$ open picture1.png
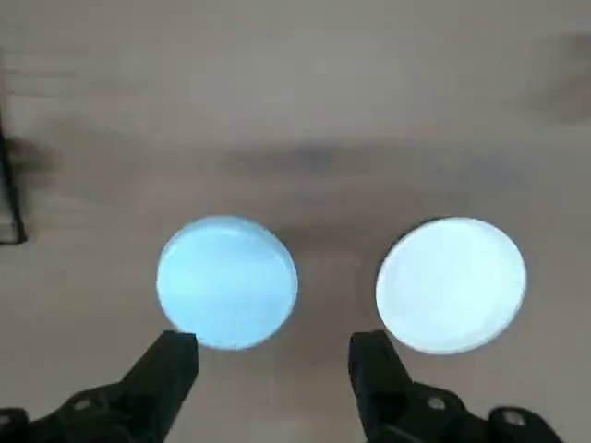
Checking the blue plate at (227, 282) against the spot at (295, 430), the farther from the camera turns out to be the spot at (295, 430).
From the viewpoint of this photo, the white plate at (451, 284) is 453 mm away.
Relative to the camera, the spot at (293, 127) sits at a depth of 411 mm.
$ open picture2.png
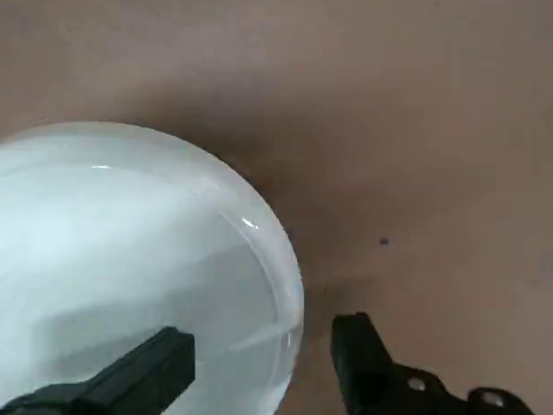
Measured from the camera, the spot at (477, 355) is 229 mm away.
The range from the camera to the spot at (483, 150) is 186 mm.
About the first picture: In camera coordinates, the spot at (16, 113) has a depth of 409 mm.
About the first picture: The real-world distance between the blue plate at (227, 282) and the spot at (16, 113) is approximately 313 mm.
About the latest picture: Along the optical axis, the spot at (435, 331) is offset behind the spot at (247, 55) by 63 mm.
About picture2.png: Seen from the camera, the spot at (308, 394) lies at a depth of 214 mm.
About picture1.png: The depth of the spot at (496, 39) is 383 mm.
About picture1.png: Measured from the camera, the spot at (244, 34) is 384 mm away.
